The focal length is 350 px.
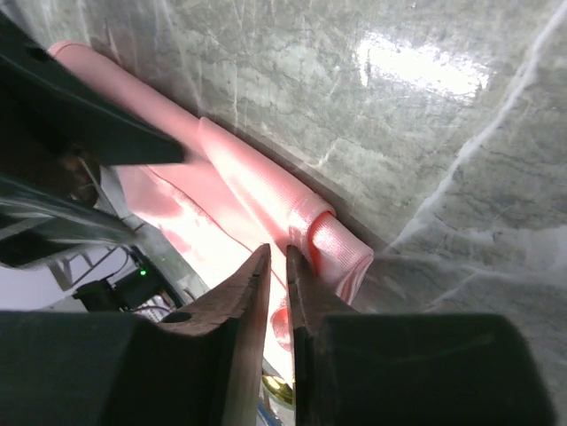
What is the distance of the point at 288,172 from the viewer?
12.8cm

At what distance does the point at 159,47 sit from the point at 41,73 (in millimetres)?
55

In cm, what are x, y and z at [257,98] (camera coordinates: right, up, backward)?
(-1.1, 3.8, -12.0)

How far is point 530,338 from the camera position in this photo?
0.084m

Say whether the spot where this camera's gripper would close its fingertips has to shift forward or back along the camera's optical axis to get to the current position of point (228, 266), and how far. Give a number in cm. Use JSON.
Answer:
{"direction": "forward", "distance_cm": 7.2}

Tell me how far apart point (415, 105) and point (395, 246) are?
0.145 feet

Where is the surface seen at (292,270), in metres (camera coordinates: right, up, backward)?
(0.001, -0.019, -0.112)

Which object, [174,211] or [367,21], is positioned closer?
[367,21]

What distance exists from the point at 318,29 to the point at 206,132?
7.5 cm

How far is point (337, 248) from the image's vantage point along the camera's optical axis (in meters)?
0.111

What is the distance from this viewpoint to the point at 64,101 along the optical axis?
0.529 feet

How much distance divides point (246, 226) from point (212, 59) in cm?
7.9

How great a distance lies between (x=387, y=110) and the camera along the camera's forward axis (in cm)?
8.2

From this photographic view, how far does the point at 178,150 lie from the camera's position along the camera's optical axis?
167 mm

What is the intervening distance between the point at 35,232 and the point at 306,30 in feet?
0.530

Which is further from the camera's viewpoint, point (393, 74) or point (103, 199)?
point (103, 199)

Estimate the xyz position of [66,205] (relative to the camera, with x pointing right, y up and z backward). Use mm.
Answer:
(-90, 2, -139)

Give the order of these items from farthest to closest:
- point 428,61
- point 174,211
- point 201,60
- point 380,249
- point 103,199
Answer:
point 103,199 → point 174,211 → point 201,60 → point 380,249 → point 428,61

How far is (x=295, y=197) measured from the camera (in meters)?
0.119

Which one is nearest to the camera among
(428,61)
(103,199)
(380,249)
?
(428,61)

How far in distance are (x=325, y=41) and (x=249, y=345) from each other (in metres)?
0.079

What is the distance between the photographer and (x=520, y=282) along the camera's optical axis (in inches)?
3.07

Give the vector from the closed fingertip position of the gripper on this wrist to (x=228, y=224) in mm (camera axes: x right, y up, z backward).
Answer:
(-28, 11, -41)

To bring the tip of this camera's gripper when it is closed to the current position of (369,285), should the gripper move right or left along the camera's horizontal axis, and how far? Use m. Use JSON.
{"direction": "right", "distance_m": 0.034}

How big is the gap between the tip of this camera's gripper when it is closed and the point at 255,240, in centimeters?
2.9

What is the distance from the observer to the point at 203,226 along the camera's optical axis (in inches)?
8.44

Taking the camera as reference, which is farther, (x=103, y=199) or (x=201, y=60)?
(x=103, y=199)
